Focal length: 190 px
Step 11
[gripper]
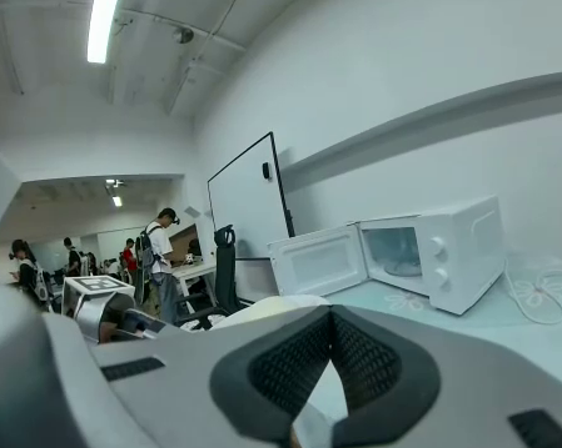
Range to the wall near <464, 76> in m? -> 0.445 metres
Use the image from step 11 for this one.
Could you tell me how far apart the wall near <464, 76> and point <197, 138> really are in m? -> 3.291 metres
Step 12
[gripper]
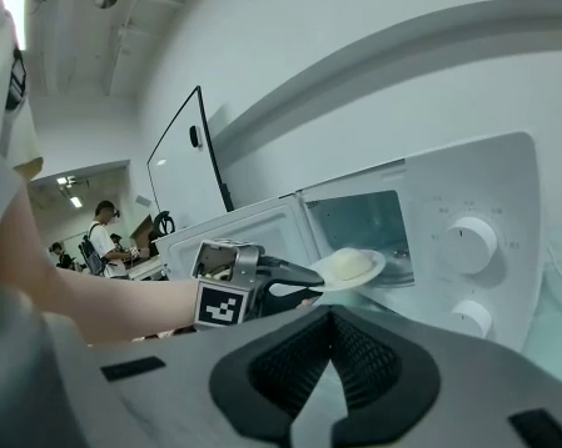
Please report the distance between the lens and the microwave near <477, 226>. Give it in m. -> 0.079 metres
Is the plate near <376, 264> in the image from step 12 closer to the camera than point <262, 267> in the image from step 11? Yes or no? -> yes
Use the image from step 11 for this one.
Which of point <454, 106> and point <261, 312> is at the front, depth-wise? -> point <261, 312>
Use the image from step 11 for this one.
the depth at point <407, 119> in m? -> 0.753 metres
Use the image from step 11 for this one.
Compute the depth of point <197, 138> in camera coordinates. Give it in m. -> 2.833 metres
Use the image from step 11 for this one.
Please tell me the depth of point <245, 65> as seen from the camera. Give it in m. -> 1.694 metres
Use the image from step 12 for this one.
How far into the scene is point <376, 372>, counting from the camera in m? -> 0.060 metres
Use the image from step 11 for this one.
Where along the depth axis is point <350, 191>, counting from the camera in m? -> 1.167 metres
